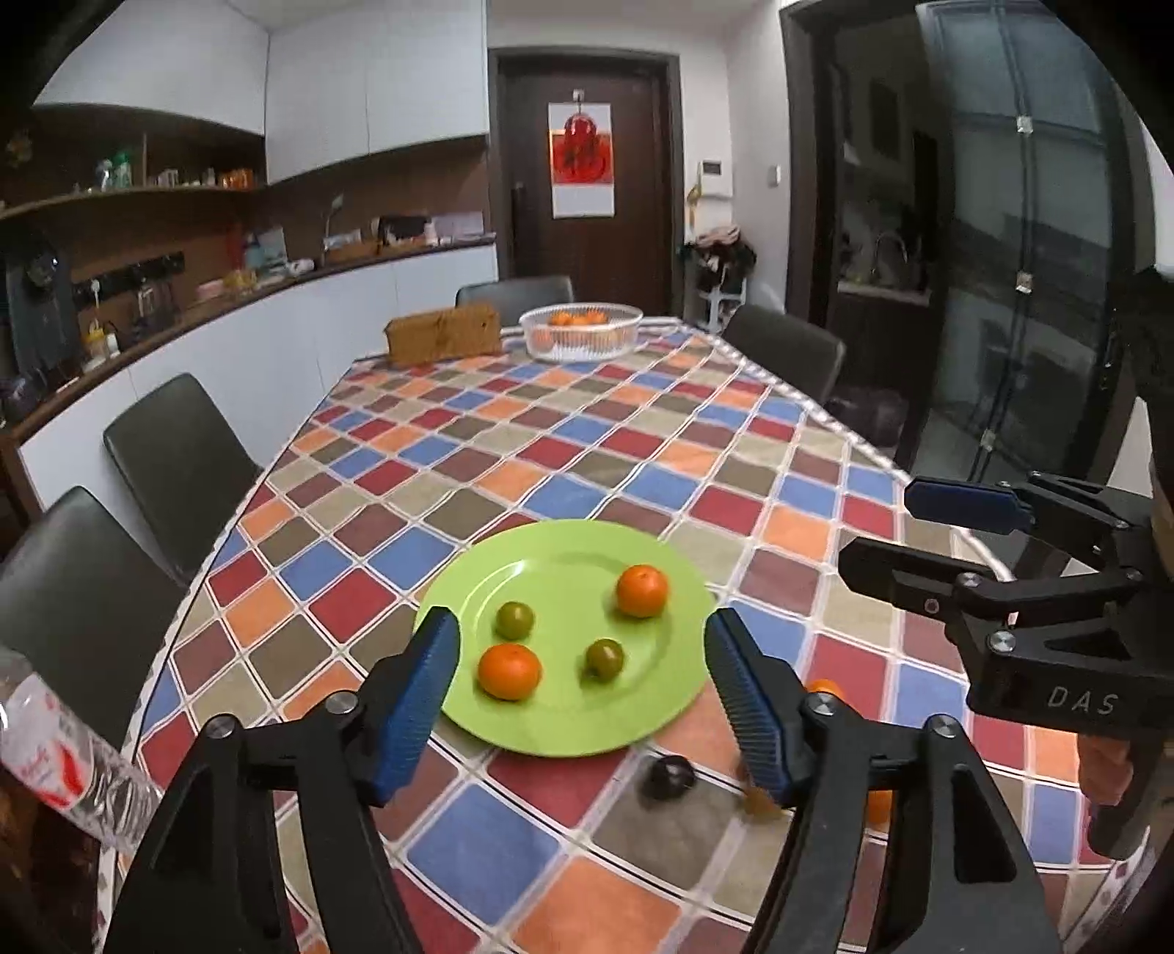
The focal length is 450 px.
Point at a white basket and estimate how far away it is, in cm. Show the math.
Position in the image: (596, 343)
Edges: (524, 333), (638, 330)
Size in pixels = √((638 − 524)² + (333 − 330)²) = 114 px
Actual size ≈ 23.3 cm
Depth = focal length × actual size ÷ size in pixels = 450 × 23.3 ÷ 114 = 92.0 cm
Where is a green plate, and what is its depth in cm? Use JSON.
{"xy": [564, 568], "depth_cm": 37.4}
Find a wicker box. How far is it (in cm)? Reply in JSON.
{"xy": [470, 329], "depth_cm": 90.4}
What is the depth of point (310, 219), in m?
1.59
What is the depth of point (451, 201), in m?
1.73
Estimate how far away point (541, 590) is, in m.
0.35
